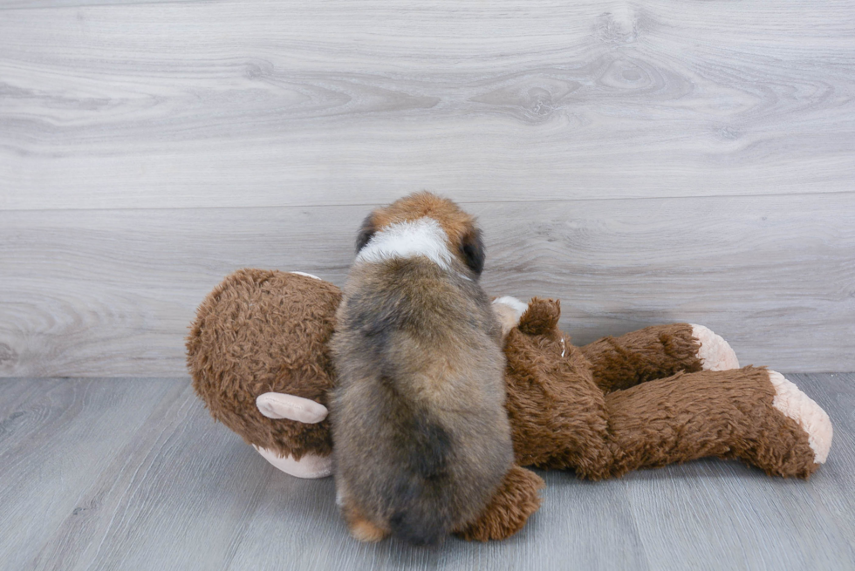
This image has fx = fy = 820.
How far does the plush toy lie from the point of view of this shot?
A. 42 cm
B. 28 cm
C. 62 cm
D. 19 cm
C.
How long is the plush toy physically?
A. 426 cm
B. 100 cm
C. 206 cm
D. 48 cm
D.
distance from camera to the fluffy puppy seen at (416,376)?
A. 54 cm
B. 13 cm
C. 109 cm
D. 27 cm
A.
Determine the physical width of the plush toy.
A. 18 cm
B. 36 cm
A.
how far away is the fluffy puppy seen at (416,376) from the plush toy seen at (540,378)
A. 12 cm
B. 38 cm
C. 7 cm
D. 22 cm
A.
